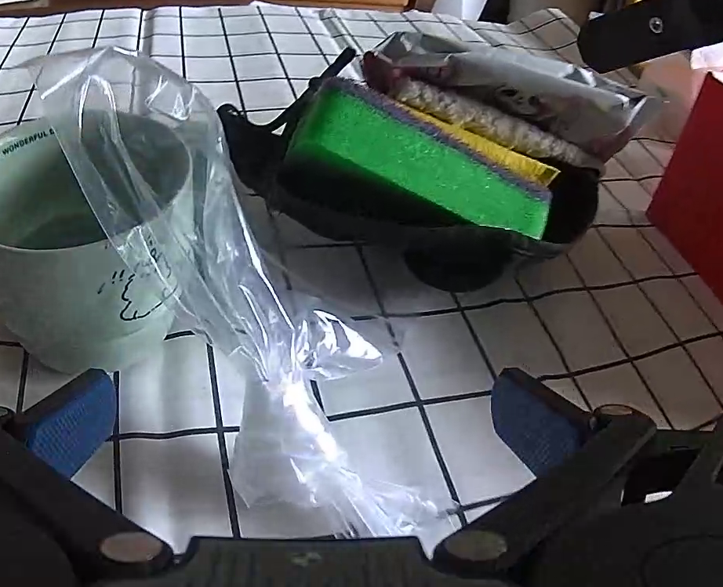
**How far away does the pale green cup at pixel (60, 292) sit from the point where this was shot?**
Approximately 6.3 inches.

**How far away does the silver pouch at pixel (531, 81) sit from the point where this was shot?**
Approximately 9.4 inches.

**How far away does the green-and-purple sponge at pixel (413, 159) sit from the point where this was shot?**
Approximately 8.4 inches.

